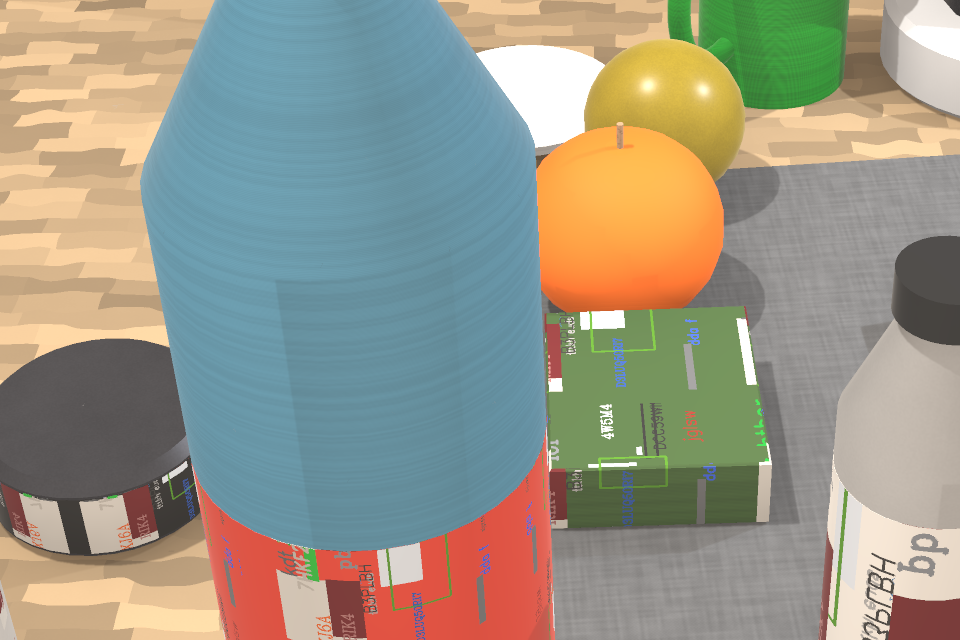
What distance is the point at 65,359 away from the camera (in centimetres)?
70.7

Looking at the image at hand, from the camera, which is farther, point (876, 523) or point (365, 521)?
point (876, 523)

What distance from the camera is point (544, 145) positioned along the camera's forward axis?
0.835 metres

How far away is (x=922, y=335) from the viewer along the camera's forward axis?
50.2 centimetres

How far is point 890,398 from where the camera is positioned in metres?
0.515

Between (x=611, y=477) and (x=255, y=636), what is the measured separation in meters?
0.202

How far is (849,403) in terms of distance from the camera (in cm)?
53.1

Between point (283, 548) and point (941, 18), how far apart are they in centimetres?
51.9

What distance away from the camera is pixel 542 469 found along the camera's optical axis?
47.6 centimetres

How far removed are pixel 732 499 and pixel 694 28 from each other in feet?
1.131

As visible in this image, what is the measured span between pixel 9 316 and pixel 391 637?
0.371m

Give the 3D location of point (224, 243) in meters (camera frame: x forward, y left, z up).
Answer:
(0.405, 0.053, 0.016)

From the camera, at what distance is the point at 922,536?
526 mm

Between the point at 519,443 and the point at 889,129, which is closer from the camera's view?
the point at 519,443

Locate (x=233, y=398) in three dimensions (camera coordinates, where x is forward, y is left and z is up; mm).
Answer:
(429, 54, -17)

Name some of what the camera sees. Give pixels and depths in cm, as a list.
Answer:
- ball (672, 99): 77.8 cm
- box (655, 419): 67.2 cm

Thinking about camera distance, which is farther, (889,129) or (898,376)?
(889,129)

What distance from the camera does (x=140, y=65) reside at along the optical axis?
94.0 centimetres
